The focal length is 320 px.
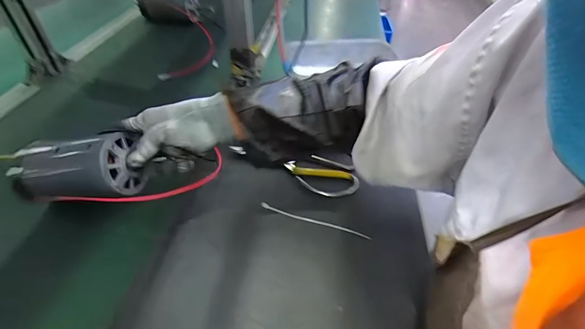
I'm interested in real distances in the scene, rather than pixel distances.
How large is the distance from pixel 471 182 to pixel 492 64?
0.081 meters

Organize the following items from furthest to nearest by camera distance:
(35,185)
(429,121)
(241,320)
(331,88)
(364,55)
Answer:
(364,55)
(35,185)
(331,88)
(241,320)
(429,121)

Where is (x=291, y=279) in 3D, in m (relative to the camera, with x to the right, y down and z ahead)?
(-0.001, 0.135, 0.375)

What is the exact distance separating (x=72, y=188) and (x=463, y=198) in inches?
17.88

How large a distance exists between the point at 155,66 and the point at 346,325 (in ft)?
2.809

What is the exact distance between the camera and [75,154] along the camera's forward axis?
0.404 m

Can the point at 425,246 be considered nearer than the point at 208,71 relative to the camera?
Yes

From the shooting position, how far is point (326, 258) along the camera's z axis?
15.62 inches

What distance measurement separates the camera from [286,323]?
33.8 cm

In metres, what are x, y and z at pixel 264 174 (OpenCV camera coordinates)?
(-0.042, 0.015, 0.478)

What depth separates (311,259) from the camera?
395 millimetres

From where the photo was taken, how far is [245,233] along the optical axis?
1.368ft

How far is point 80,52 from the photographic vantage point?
36.89 inches

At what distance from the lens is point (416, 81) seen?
0.282 m

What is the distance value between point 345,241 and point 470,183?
0.208m

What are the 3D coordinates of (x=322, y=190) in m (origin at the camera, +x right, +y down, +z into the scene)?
(0.044, 0.038, 0.463)

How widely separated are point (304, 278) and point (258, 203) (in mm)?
122

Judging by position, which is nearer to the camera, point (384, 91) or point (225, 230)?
point (384, 91)

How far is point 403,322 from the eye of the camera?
1.066ft

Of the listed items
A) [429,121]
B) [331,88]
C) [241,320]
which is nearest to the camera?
[429,121]

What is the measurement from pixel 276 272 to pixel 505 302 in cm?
24.1

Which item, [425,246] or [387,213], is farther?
[387,213]

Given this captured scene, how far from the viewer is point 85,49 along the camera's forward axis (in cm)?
94.7
